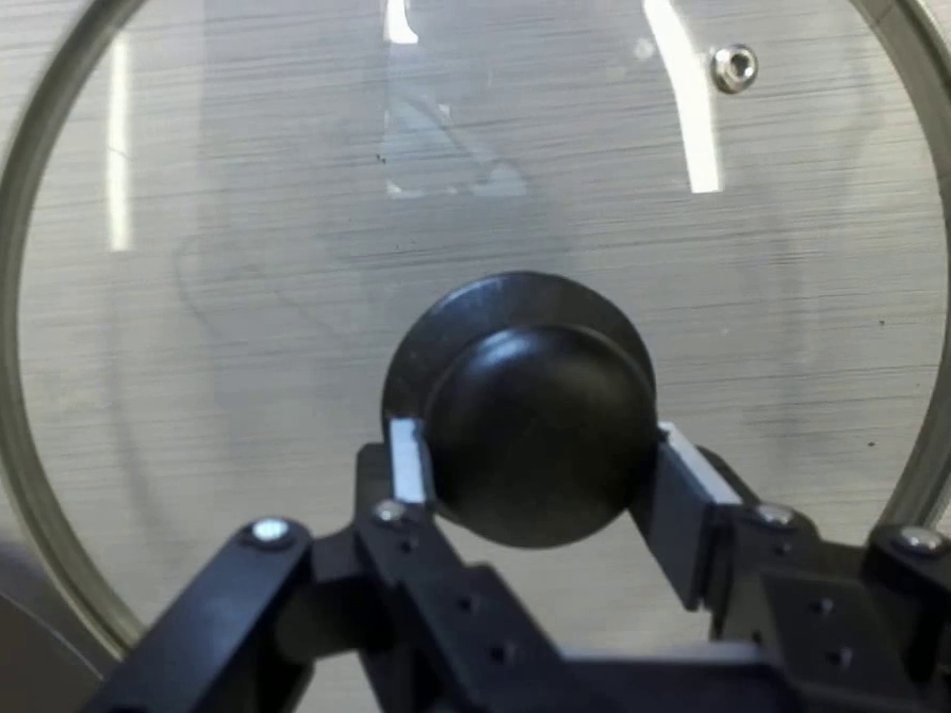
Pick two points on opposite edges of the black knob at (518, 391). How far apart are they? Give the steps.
True size ≈ 5.7 cm
Opposite edges: (455, 291), (604, 525)
Size in pixels = √((604 - 455)² + (525 - 291)²) = 277 px
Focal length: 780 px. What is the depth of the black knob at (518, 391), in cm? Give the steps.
Depth = focal length × true size / size in pixels = 780 × 5.7 / 277 = 16.1 cm
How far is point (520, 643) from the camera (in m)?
0.091
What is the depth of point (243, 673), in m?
0.097
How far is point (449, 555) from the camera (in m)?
0.114
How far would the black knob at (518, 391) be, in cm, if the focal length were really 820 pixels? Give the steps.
Depth = focal length × true size / size in pixels = 820 × 5.7 / 277 = 16.9 cm
